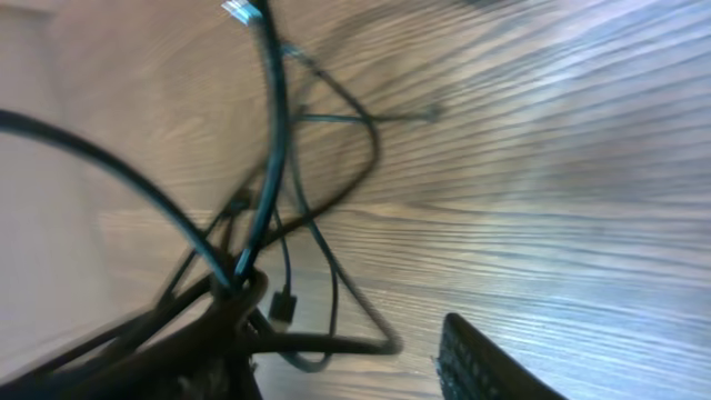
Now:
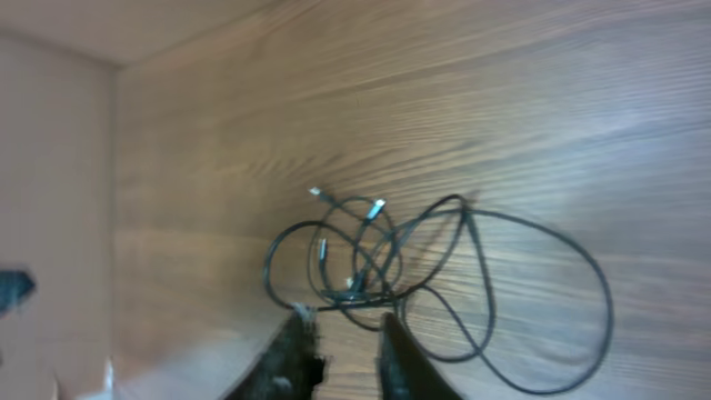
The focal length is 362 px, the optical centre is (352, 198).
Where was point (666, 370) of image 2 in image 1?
out of view
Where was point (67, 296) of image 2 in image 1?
[59, 291]
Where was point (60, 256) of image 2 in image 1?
[39, 251]
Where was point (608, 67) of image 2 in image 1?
out of view
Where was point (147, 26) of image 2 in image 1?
out of view
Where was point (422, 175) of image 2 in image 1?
[431, 92]
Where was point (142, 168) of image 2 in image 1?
[100, 139]
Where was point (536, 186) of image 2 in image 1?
[638, 80]
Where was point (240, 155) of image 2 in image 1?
[191, 104]
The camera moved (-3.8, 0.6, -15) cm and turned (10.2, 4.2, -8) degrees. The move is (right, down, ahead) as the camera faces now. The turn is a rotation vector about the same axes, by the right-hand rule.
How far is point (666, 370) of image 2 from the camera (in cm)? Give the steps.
Match in image 1: out of view, so can't triangulate
Depth ≈ 31.0 cm
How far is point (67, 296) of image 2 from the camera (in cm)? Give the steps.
Match in image 1: (59, 291)
Lens distortion: small
Corrected for the turn = (59, 291) rotated by (-10.2, -4.2, 8) degrees = (-23, 322)
Disparity in x = -23 − 67 = -90 px
Pixels from centre = -23 − 352 = -375 px
Depth = (focal length × move right − pixels from centre × move ahead) ÷ disparity = (362 × (-3.8) − (-375) × (-15)) ÷ (-90) = (-1375.6 − 5625) ÷ (-90) = -7000.6 ÷ (-90) = 77.8 cm
